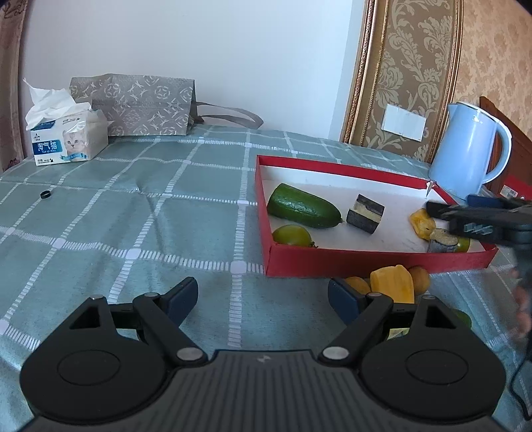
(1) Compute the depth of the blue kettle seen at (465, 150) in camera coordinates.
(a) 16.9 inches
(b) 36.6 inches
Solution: a
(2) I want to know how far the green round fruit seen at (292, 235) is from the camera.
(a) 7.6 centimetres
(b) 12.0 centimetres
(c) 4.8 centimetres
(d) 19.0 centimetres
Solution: d
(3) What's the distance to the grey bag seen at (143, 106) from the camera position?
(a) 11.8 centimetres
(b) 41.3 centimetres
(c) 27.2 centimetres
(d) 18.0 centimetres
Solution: b
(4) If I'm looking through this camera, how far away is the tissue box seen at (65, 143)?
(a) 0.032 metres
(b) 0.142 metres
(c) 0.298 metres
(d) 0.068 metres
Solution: c
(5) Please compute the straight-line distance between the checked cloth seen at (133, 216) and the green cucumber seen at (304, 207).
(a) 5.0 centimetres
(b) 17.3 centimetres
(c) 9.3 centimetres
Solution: b
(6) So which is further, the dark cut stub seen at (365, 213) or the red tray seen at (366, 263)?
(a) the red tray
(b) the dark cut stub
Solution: b
